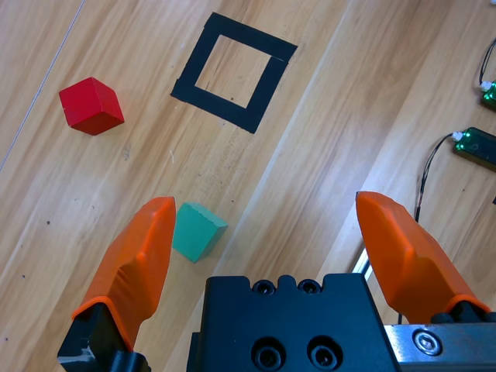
If a claw at its widest opening fit the black tape square near (246, 118) with no room to spare, could it pick up the red cube near (90, 104)? Yes.
If the black tape square near (246, 118) drifted to the right in the image, would it gain clearance from the red cube near (90, 104)? Yes.
Would a negative result for the width of the black tape square near (246, 118) minus the width of the red cube near (90, 104) indicate a calculation mistake? Yes.
In the camera image, which way should you not move to go from the black tape square near (246, 118) toward the red cube near (90, 104), right or left? Right.
